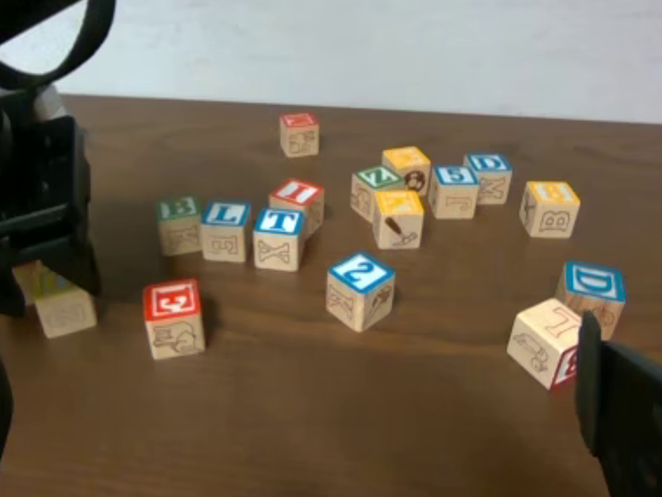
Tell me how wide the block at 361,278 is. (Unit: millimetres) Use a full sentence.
From the image, the width of the block at 361,278 is estimated at 44 millimetres.
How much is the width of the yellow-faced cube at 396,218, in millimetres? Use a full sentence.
The yellow-faced cube at 396,218 is roughly 33 millimetres across.
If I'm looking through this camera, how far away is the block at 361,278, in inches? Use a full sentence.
Looking through the camera, the block at 361,278 is about 12.9 inches away.
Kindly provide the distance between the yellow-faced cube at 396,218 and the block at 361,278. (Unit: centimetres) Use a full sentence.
The direct distance between the yellow-faced cube at 396,218 and the block at 361,278 works out to 7.7 centimetres.
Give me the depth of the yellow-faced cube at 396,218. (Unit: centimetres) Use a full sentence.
From where the picture was taken, the yellow-faced cube at 396,218 is about 39.0 centimetres away.
